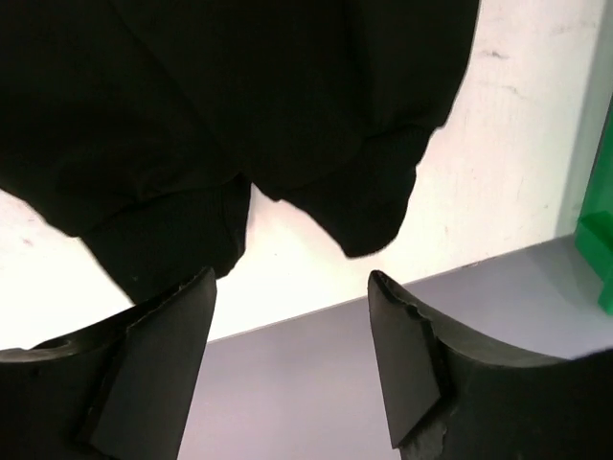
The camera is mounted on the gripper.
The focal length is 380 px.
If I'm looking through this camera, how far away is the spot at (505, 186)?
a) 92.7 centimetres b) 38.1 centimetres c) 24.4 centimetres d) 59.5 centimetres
c
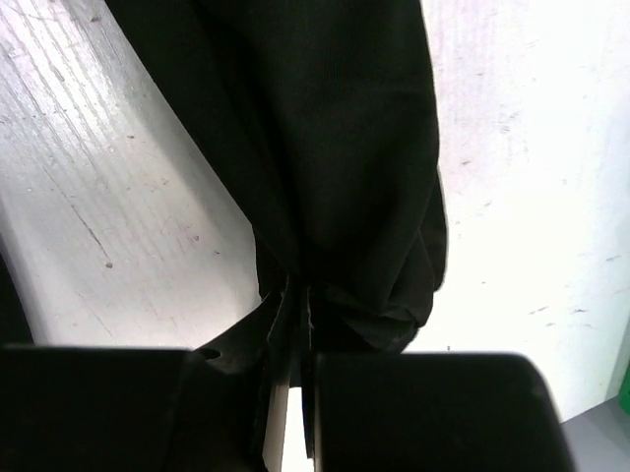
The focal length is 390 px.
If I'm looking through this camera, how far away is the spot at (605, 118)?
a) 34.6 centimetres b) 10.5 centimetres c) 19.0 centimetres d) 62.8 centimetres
c
